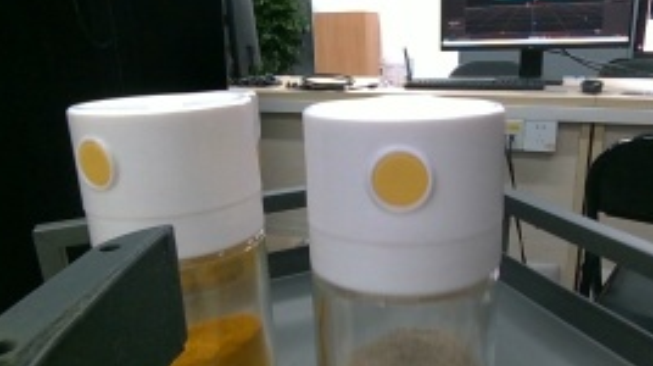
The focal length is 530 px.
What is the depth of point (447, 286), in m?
0.159
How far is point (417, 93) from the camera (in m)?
1.603
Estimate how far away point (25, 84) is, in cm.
134.1
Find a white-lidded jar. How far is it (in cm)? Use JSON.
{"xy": [403, 152], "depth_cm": 14.6}
